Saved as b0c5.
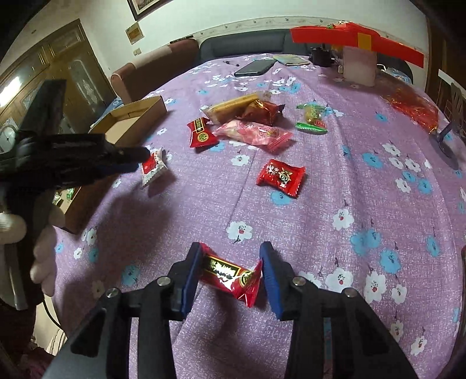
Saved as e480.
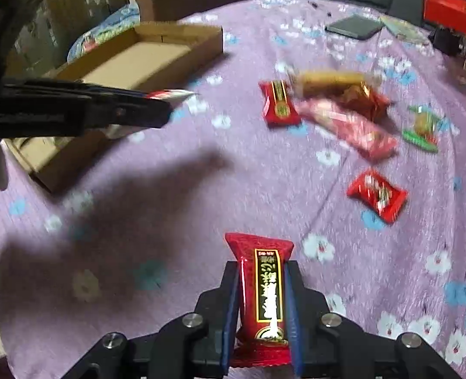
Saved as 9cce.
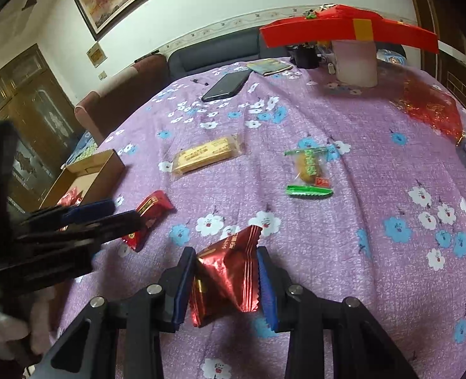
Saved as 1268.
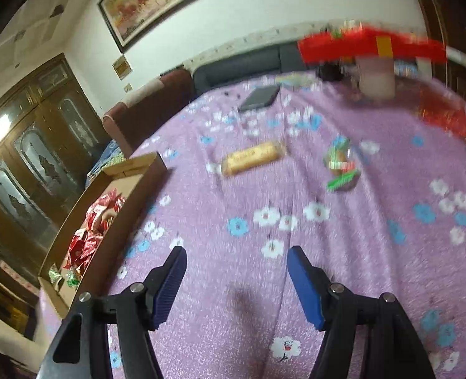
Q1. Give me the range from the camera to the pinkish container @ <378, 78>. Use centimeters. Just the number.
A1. 23.7

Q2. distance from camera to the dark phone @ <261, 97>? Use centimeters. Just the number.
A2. 41.5

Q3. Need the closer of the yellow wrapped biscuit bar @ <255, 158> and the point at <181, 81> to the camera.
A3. yellow wrapped biscuit bar @ <255, 158>

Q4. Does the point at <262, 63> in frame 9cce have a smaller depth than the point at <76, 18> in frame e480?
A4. yes

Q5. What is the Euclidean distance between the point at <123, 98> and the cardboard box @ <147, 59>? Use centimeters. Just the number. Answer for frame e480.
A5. 27.7

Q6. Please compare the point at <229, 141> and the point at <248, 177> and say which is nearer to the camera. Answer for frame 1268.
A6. point at <248, 177>

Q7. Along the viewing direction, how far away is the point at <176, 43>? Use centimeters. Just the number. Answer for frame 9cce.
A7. 138.0

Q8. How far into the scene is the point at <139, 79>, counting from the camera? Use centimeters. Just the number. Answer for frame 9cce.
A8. 128.6

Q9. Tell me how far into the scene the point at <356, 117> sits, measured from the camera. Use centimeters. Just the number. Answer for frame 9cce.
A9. 20.0

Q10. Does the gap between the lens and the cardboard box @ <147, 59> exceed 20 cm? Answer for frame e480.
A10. yes

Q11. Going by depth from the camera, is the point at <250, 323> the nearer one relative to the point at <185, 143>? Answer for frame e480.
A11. yes

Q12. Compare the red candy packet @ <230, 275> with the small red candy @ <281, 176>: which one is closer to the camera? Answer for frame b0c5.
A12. red candy packet

